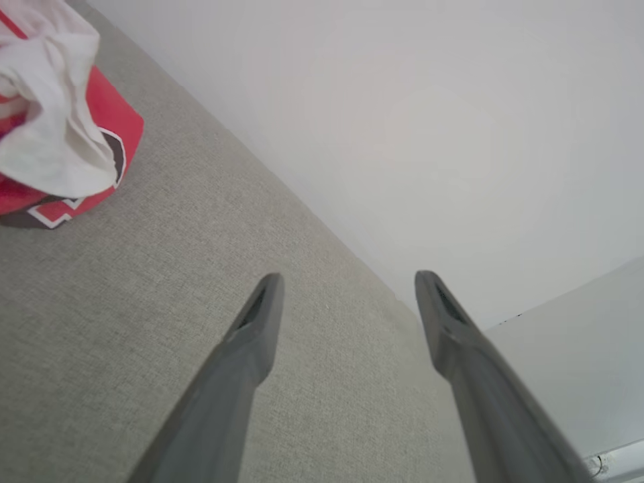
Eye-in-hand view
What's the distance to point (109, 343) from the camera position? Tell me briefly. Estimated at 178 mm.
Measured from the camera, is point (461, 341) farther than point (102, 274)? No.
closer to camera: point (562, 83) or point (306, 284)? Tell me briefly. point (306, 284)
How far away does point (521, 227) sit from the point where this was shot? Tell me briefly. Around 635 mm.
distance camera point (237, 280)
Tell me briefly. It's 263 mm away.
